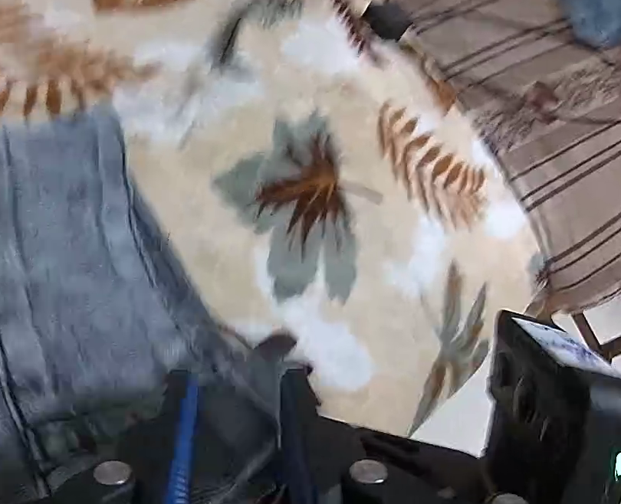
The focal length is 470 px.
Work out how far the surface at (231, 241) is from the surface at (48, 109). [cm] I get 13.4 centimeters.
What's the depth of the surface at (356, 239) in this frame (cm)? Estimated at 33.1 centimeters.
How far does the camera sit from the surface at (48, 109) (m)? It's 0.232 meters away.
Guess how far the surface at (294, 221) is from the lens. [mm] Looks like 305 millimeters.
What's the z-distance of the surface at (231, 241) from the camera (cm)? Close to 26.6 centimeters.
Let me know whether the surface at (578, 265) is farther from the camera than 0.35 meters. Yes
